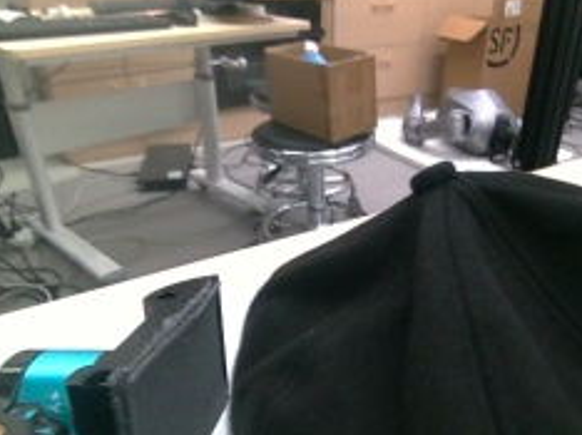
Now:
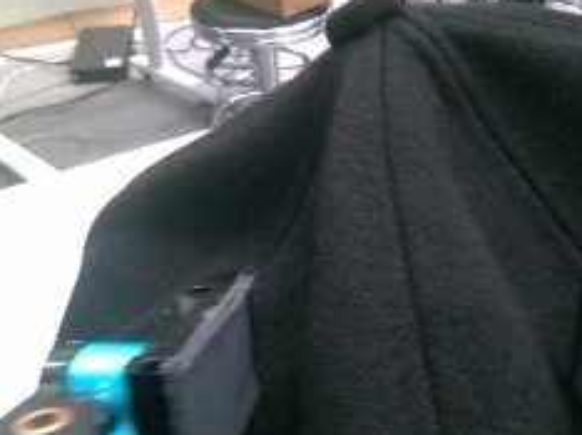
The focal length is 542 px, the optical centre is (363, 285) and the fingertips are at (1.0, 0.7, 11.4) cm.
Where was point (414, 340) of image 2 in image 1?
[474, 358]
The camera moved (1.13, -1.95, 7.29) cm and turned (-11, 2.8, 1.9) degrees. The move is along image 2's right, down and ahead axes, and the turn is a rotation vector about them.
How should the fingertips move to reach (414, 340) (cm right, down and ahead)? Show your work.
In image 1: (474, 358)
Lens distortion: small
With the camera's turn undone = (474, 358) rotated by (11, -2.8, -1.9) degrees = (447, 250)
Disparity in y = 250 - 340 = -90 px
Pixels from centre = 250 - 285 = -35 px
Depth = (focal length × move down - pixels from centre × move ahead) / disparity = (542 × (-1.95) - (-35) × 7.29) / (-90) = (-1056.9 - (-255.15)) / (-90) = -801.75 / (-90) = 8.9 cm
Right of the camera = (x - centre x) × depth / focal length = (414 - 363) × 8.9 / 542 = 0.8 cm
Down from the camera = (y - centre y) × depth / focal length = (340 - 285) × 8.9 / 542 = 0.9 cm
From the fingertips = (right, down, depth) - fingertips = (0.8, 0.9, 8.9) - (1.0, 0.7, 11.4) = (-0.2, 0.2, -2.5) cm
Would the fingertips close on that exact spot? yes
